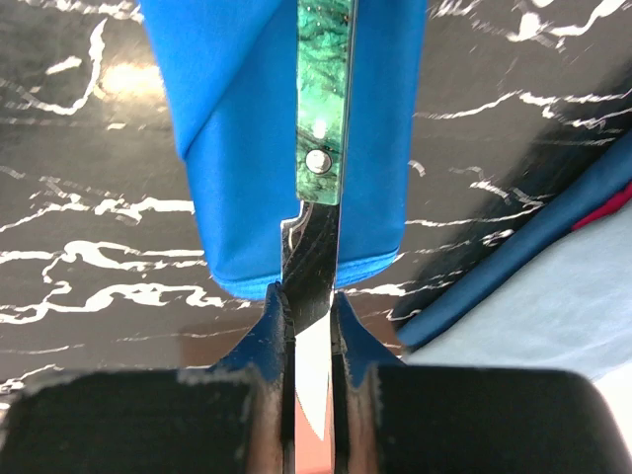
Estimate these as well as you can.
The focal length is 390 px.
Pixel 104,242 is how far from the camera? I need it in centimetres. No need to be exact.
approx. 19 centimetres
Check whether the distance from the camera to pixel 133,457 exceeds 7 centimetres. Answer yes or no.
no
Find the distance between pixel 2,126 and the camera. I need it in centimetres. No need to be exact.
approx. 14 centimetres
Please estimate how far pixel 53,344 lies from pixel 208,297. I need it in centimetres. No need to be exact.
approx. 11 centimetres
